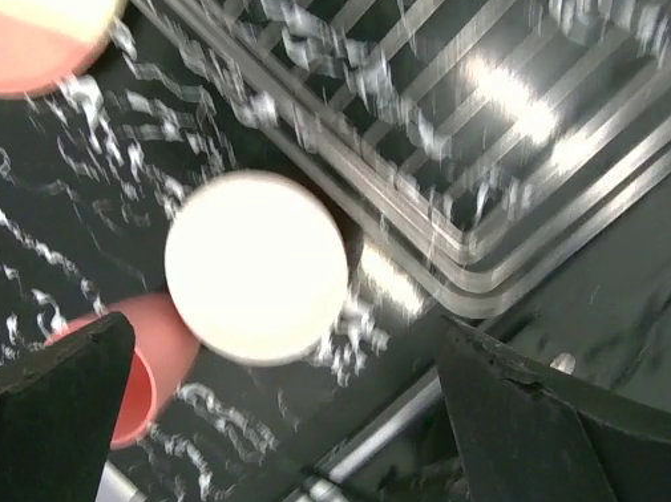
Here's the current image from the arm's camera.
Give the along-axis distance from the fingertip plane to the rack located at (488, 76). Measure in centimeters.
Something like 21.2 centimeters.
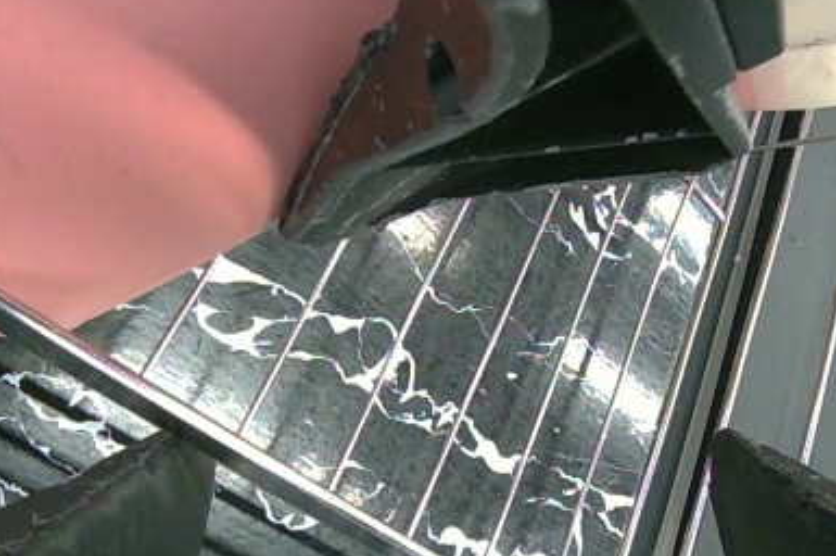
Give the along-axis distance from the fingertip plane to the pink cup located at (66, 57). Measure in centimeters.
Something like 2.8 centimeters.
